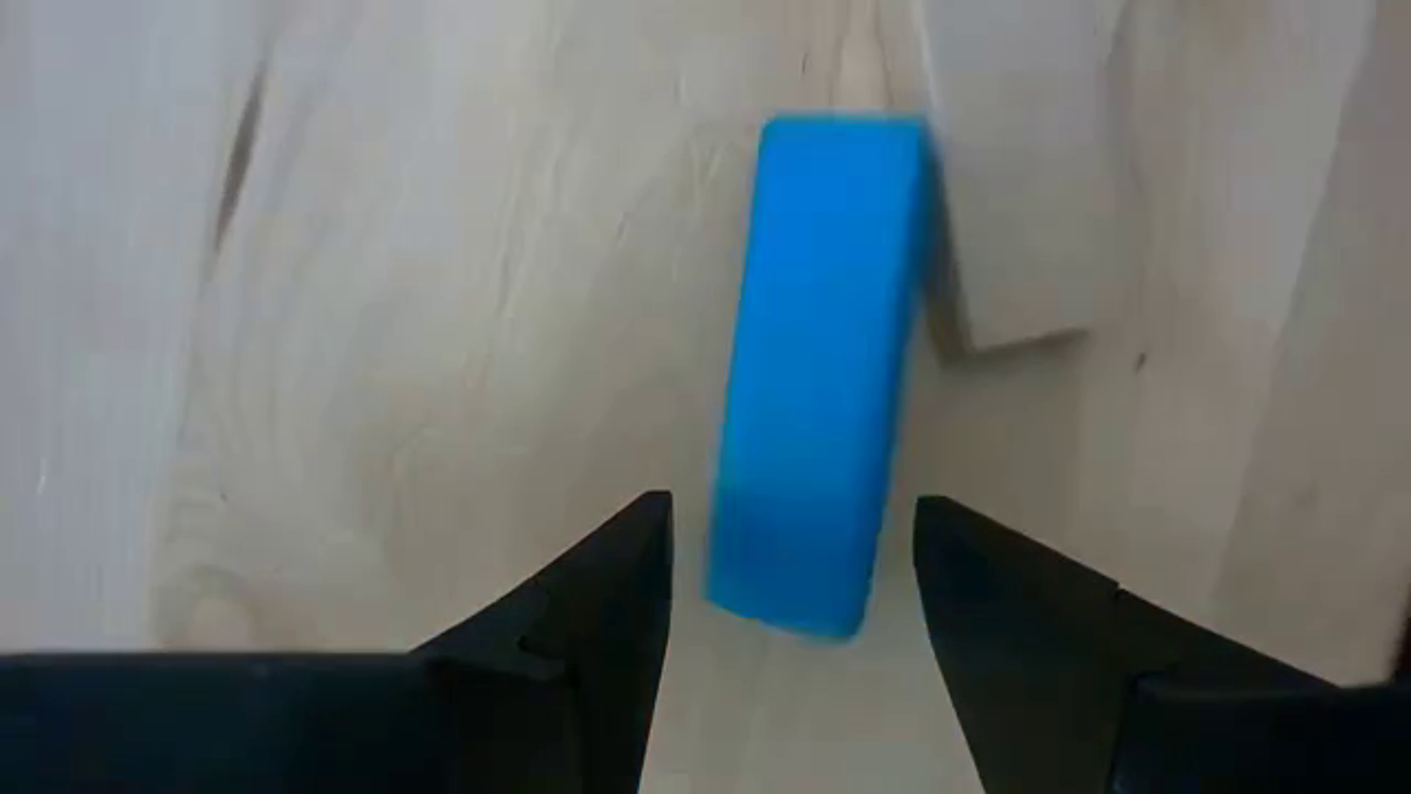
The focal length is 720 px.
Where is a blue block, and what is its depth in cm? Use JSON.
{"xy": [816, 373], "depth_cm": 9.8}
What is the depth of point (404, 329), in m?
0.116
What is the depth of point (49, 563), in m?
0.113
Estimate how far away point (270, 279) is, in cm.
11.3
